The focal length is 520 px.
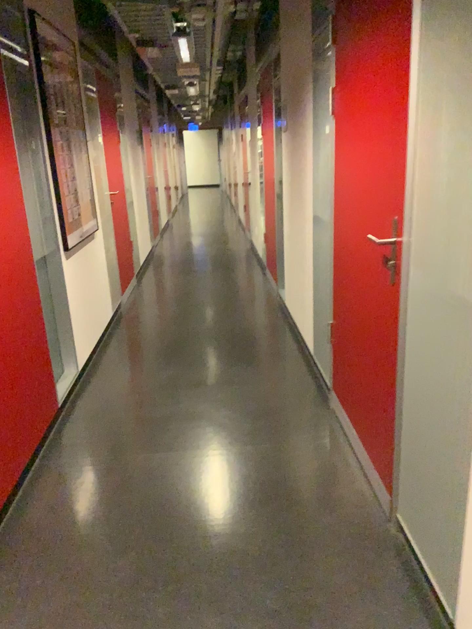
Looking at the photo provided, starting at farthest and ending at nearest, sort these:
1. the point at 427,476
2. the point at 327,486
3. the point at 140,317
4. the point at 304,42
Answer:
the point at 140,317 → the point at 304,42 → the point at 327,486 → the point at 427,476

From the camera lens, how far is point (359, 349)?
7.32 feet

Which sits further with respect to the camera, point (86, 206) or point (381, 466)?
point (86, 206)

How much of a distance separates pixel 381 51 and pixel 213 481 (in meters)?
1.79

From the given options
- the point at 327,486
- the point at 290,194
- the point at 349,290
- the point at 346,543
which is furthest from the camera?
the point at 290,194

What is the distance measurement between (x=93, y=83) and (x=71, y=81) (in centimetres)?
113

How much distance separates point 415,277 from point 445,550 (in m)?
0.76

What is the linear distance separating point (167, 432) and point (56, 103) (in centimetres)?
202

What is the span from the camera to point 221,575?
1.76 meters

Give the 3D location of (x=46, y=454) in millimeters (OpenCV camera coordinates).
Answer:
(-921, 720, 2553)

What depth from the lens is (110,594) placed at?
1700 mm

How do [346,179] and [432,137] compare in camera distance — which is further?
[346,179]

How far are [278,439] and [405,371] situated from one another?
3.51ft

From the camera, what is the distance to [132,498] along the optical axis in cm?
219

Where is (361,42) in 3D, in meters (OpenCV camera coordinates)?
(0.46, -0.98, 1.92)

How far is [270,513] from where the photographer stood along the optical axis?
6.74 ft

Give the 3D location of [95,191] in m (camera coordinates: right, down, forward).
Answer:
(-1.10, -0.92, 4.12)

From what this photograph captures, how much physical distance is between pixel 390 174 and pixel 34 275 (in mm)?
1975

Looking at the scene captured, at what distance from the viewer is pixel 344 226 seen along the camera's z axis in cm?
235

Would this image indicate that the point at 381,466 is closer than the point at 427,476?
No

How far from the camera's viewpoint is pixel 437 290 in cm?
142

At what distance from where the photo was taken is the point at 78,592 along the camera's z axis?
5.64 feet

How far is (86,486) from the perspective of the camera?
2.28 meters
